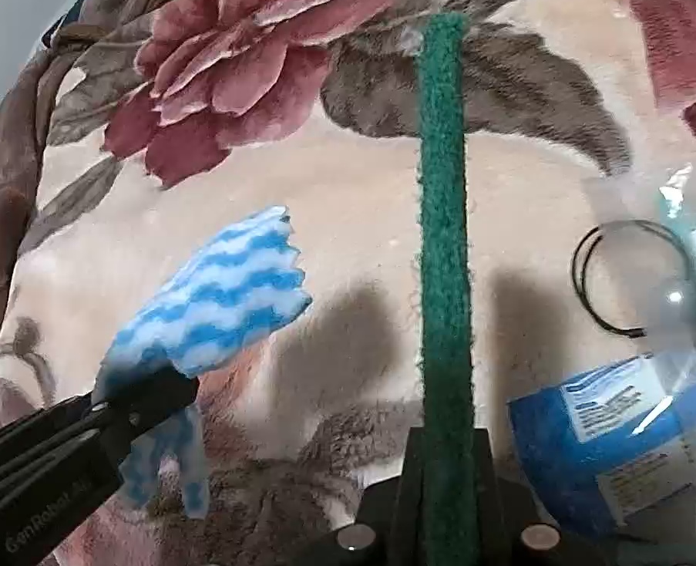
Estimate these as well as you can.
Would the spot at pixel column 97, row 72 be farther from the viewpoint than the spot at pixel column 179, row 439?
yes
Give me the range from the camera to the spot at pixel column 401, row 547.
roughly 7.3 centimetres
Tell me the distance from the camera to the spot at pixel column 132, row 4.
roughly 76.3 centimetres
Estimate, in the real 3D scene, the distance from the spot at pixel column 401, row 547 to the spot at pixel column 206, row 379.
roughly 26.4 centimetres
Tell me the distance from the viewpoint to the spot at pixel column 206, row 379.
roughly 31.4 centimetres
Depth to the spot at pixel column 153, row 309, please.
roughly 16.9 centimetres
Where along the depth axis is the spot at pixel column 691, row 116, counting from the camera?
roughly 21.9 centimetres
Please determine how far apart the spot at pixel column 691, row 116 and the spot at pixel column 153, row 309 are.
roughly 30.1 centimetres
